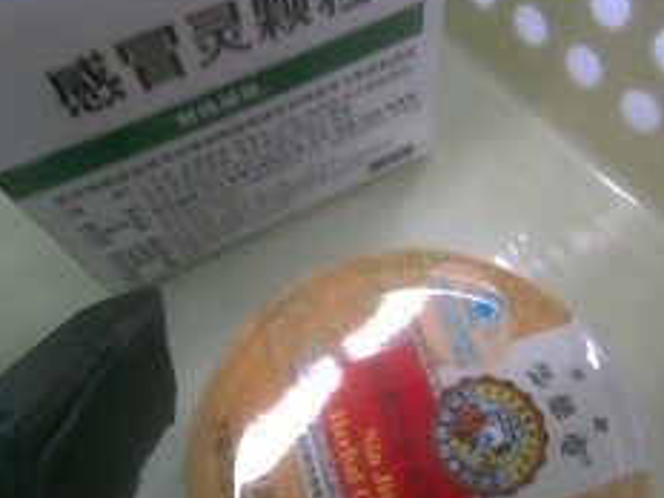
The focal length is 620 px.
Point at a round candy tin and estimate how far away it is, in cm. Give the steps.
Pixel: (422, 482)
Opposite edges: (193, 436), (639, 436)
Apparent span = 639 - 193 = 446 px
True span ≈ 6.8 cm
Distance from the camera = focal length · true span / apparent span = 620 · 6.8 / 446 = 9.5 cm
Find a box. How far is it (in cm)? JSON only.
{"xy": [178, 84], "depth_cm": 8.9}
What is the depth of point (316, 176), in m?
0.13
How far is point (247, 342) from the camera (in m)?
0.10
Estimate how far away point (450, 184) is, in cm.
14.0
